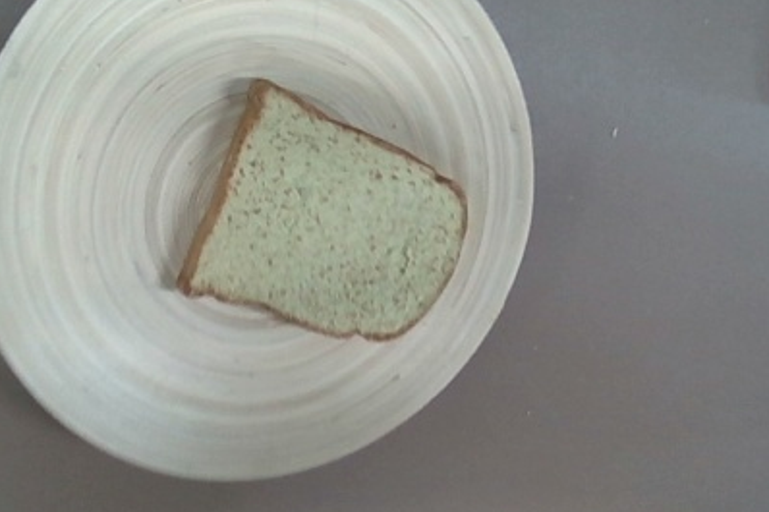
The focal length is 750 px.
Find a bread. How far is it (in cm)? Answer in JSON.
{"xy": [329, 230], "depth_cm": 40.5}
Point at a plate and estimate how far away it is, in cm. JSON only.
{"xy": [111, 105], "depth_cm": 35.3}
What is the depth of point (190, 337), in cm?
41.8
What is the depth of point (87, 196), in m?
0.367
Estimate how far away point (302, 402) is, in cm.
44.9
